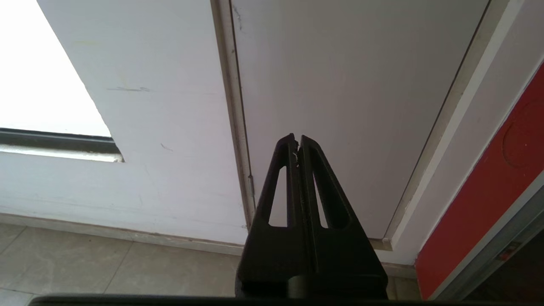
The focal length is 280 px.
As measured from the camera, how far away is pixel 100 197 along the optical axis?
3.558 feet

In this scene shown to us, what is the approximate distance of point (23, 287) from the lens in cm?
112.4

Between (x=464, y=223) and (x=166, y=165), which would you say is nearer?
(x=464, y=223)

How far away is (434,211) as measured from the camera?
32.76 inches

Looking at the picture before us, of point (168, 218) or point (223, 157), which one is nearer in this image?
point (223, 157)

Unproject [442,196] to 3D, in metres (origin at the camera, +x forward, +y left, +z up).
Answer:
(0.784, -0.487, -0.114)

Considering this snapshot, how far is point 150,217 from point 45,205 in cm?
49.1

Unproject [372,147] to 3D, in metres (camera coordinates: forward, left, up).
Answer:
(0.752, -0.274, 0.025)

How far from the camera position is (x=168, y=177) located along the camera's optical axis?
0.929m

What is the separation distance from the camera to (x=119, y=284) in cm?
112.3

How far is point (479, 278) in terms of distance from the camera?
0.719 metres

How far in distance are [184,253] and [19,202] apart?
2.478ft

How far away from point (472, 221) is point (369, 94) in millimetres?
410

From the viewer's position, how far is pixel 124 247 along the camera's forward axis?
1.239 m

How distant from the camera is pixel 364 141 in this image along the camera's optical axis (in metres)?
0.743

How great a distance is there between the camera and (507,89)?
1.842 feet

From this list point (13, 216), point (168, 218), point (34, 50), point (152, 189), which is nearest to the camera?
point (34, 50)

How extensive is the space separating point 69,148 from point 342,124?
920 millimetres

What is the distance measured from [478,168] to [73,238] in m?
1.596

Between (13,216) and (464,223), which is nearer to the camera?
(464,223)

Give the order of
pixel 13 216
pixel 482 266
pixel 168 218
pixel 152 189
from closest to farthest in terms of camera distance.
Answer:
1. pixel 482 266
2. pixel 152 189
3. pixel 168 218
4. pixel 13 216

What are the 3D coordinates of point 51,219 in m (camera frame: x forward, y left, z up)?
(1.264, 1.010, -0.287)

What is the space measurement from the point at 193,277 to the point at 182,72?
0.851m
